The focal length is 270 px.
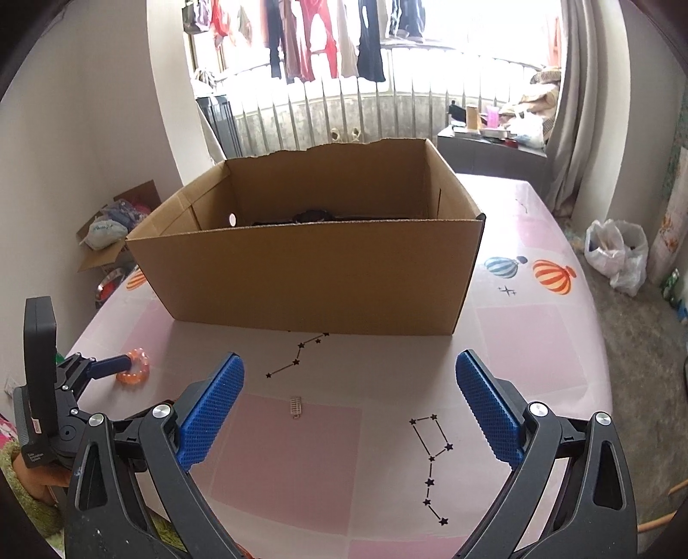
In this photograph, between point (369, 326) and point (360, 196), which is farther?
point (360, 196)

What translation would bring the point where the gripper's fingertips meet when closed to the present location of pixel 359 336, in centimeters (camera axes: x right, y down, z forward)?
(0.6, 1.0, 9.7)

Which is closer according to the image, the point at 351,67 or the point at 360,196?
the point at 360,196

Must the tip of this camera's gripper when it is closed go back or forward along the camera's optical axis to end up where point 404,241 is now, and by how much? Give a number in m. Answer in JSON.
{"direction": "forward", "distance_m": 0.023}

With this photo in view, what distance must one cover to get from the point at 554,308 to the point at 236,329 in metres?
0.331

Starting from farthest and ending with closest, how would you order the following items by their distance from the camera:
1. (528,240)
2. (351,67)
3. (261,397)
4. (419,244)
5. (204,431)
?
(351,67), (528,240), (261,397), (419,244), (204,431)

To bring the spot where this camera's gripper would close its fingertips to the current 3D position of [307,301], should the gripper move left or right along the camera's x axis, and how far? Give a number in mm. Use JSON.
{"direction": "left", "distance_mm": 35}

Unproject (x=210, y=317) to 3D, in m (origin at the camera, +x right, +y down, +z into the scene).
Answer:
(-0.143, 0.034, 0.239)

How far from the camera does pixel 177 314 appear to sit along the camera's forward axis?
0.817 ft

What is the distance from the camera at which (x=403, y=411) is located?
0.171 metres

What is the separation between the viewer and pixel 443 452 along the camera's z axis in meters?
0.143

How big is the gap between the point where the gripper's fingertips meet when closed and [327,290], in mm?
71

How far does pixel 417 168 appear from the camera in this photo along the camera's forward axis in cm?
31.8

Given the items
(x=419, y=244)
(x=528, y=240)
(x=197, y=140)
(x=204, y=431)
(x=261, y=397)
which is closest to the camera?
(x=204, y=431)

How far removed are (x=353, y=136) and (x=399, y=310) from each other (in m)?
2.271

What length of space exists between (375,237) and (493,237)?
0.245 meters

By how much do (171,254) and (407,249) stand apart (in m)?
0.185

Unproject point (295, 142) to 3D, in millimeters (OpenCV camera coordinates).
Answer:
(-506, -1271, 2113)

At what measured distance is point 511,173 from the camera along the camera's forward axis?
3.334 feet

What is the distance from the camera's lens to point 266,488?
13.3 centimetres

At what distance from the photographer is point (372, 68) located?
4.156 ft

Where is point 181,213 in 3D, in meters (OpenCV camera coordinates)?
(-0.203, -0.083, 0.260)

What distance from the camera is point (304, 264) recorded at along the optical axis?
174 millimetres

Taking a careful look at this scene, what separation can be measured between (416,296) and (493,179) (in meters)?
0.446

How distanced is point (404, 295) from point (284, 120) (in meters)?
2.380

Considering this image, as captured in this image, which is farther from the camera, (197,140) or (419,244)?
(197,140)

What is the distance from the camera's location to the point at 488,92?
1.601 metres
